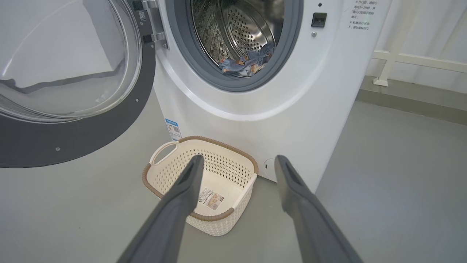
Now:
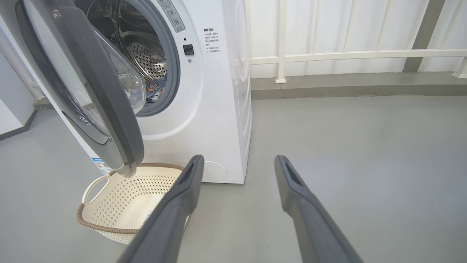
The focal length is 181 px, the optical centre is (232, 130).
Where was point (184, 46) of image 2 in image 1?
[315, 15]
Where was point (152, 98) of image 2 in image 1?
[241, 73]
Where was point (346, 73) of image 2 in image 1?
out of view
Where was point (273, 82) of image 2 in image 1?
[371, 82]
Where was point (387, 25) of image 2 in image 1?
out of view
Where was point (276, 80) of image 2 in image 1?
[375, 81]
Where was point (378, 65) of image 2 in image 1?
out of view
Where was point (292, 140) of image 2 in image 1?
[382, 161]
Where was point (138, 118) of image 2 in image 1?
[221, 92]
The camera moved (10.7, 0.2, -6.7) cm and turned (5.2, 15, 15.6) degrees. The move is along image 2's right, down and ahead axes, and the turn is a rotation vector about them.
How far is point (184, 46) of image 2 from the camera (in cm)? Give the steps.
Match in image 1: (315, 15)
Lens distortion: small
Corrected for the turn = (315, 15) rotated by (-5.2, -15, -15.6) degrees = (233, 33)
Disparity in x = 233 - 184 = 49 px
Pixels from centre = 233 - 232 = 1 px
Depth = (focal length · move right - pixels from centre · move ahead) / disparity = (181 · 10.7 - 1 · (-6.7)) / 49 = (1936.7 - (-6.7)) / 49 = 1943.4 / 49 = 39.7 cm
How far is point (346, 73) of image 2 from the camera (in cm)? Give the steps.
Match in image 1: out of view, so can't triangulate
Estimated depth ≈ 117.5 cm
